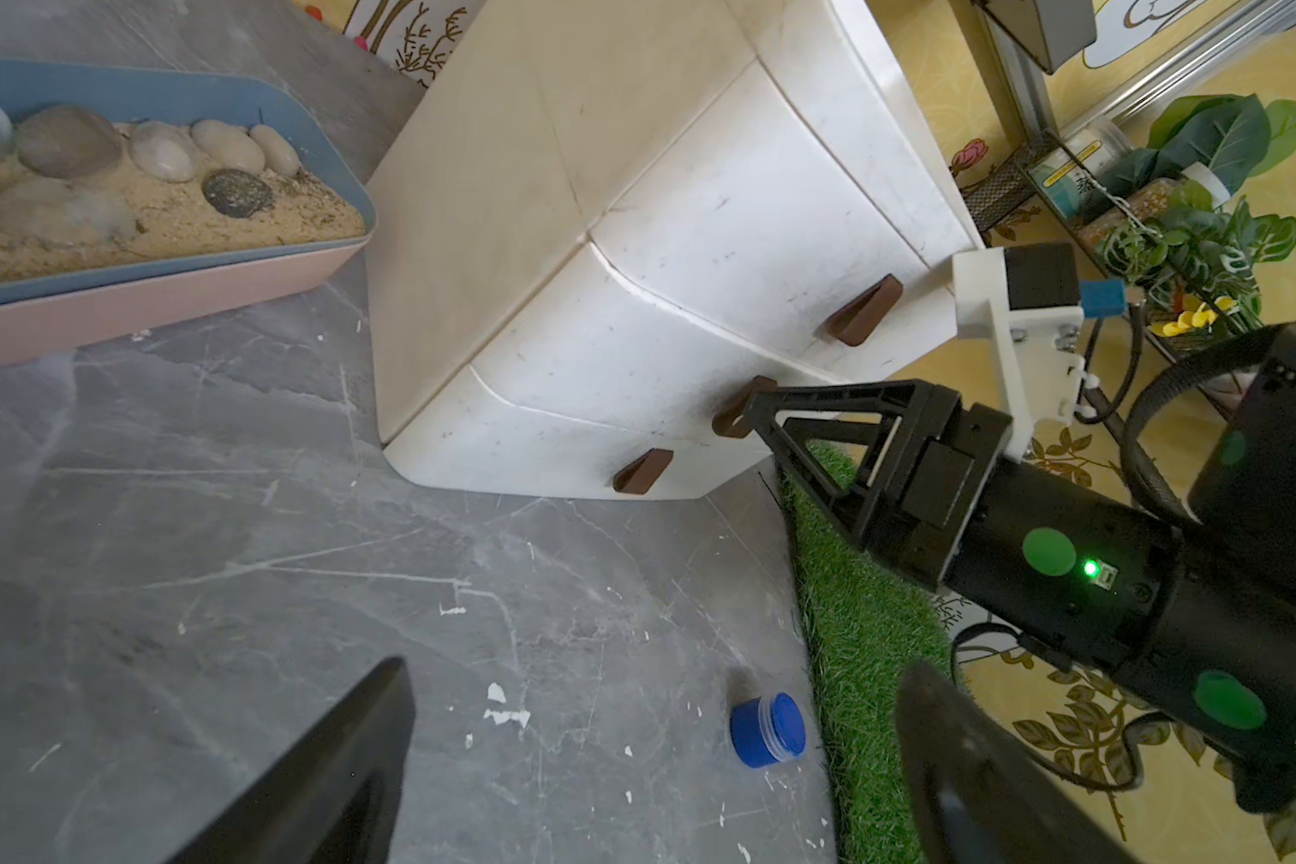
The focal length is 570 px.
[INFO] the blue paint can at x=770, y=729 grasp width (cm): 4.5
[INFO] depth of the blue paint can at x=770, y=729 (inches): 13.2
